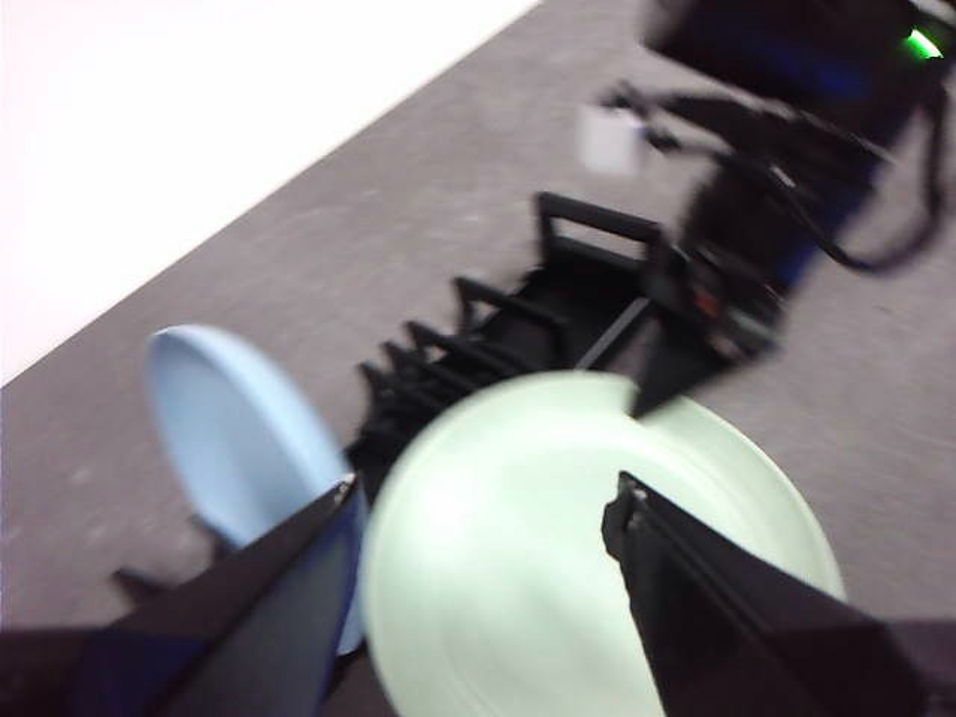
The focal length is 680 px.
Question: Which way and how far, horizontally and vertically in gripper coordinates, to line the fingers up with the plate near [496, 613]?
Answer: right by 0.1 in, down by 4.9 in

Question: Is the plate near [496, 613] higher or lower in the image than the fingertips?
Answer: lower

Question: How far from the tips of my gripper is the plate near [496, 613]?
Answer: 6.7 in

